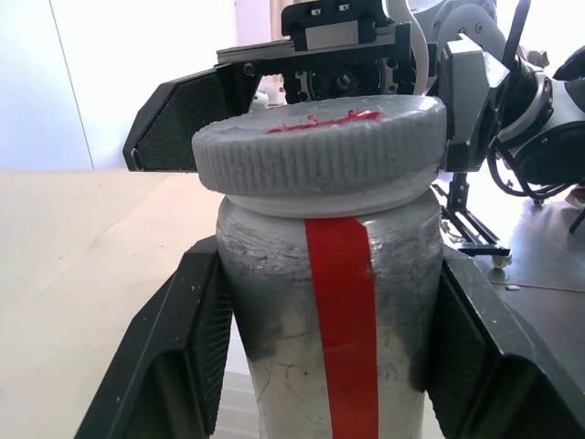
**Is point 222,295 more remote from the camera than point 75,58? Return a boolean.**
false

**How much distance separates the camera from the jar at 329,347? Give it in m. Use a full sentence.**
From the look of it, the jar at 329,347 is 0.068 m from the camera.

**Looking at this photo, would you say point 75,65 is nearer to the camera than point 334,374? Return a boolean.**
false

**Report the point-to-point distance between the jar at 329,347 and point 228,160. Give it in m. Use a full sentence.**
Point 228,160 lies at a distance from the jar at 329,347 of about 0.039 m.

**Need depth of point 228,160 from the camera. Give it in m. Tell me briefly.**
The picture puts point 228,160 at a depth of 0.061 m.

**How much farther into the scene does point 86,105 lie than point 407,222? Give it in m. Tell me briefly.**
The extra depth of point 86,105 over point 407,222 is 0.818 m.

